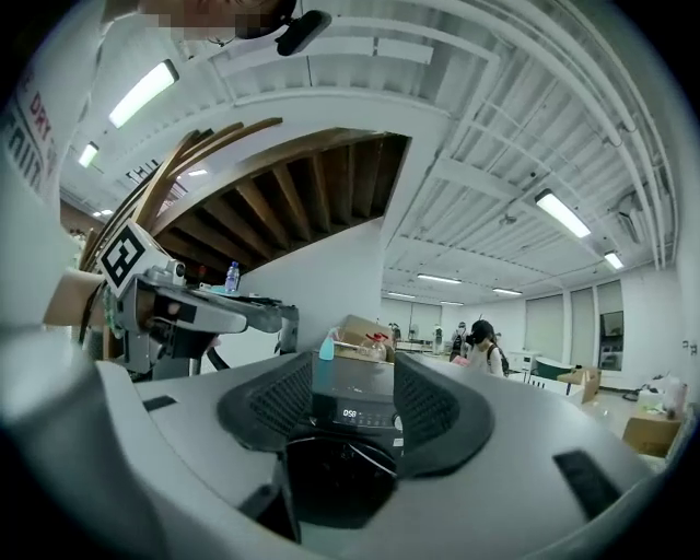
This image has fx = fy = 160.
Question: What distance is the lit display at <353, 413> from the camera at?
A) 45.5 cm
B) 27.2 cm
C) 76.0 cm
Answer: A

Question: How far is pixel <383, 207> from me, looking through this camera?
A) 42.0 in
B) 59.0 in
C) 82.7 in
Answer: C

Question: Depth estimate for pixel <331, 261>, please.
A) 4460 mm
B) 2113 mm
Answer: B

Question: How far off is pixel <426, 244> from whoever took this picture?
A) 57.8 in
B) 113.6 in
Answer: B

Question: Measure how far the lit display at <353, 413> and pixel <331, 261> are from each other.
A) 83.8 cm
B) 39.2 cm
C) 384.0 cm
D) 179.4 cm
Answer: D

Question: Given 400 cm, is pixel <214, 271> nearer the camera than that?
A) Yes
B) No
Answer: A

